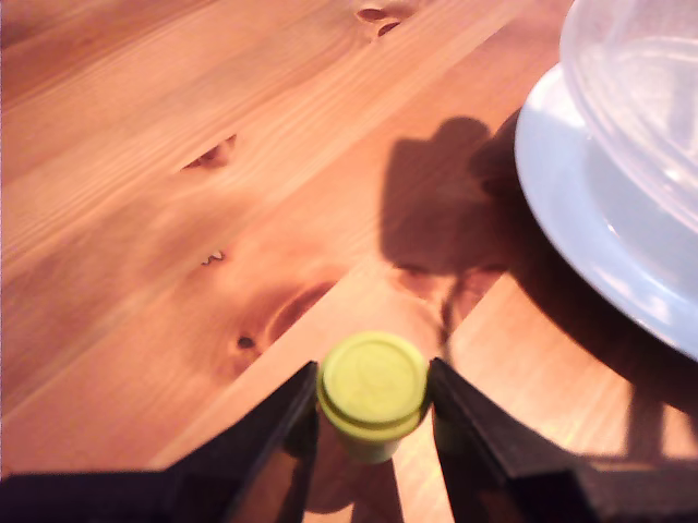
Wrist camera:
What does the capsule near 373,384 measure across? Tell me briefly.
Just about 1.1 in.

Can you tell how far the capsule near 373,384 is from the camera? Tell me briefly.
Approximately 4.8 in.

